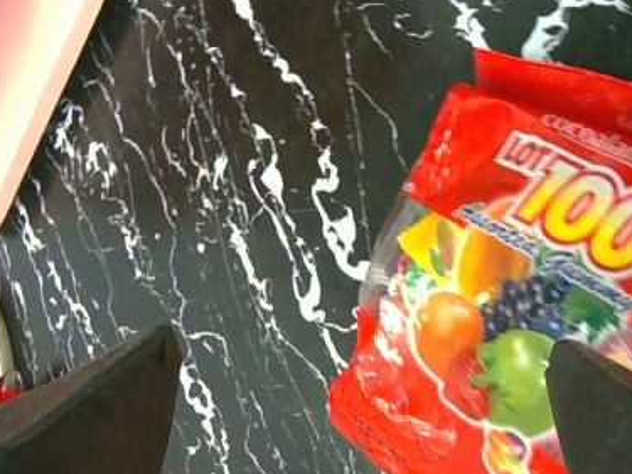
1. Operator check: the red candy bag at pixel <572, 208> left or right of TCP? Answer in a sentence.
In the photo, the red candy bag at pixel <572, 208> is found to the right of the gripper.
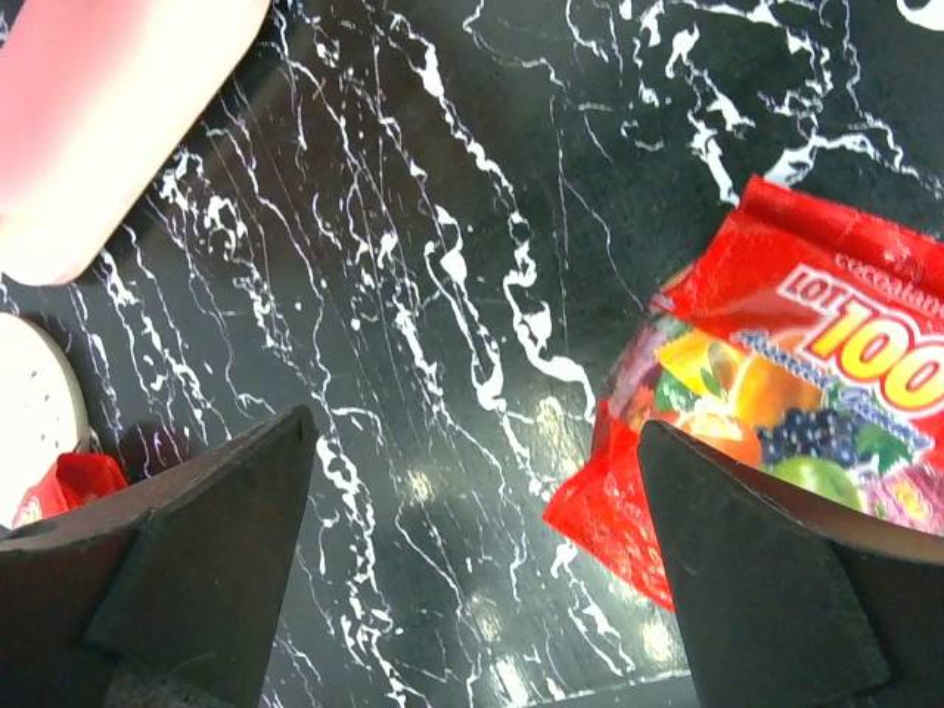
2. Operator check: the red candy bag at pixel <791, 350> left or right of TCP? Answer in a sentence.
In the photo, the red candy bag at pixel <791, 350> is found to the right of the gripper.
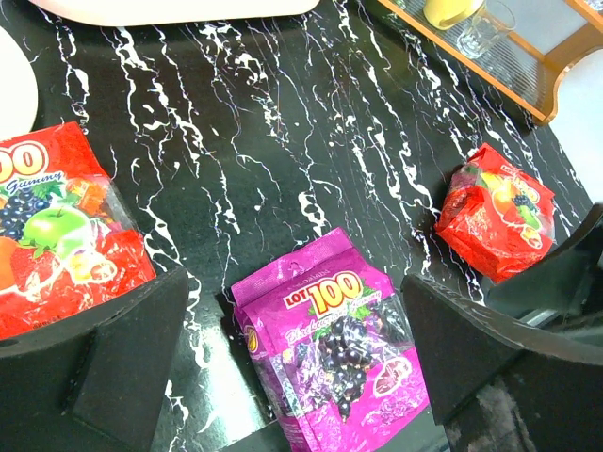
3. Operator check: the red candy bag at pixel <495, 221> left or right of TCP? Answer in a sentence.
In the photo, the red candy bag at pixel <495, 221> is found to the right of the gripper.
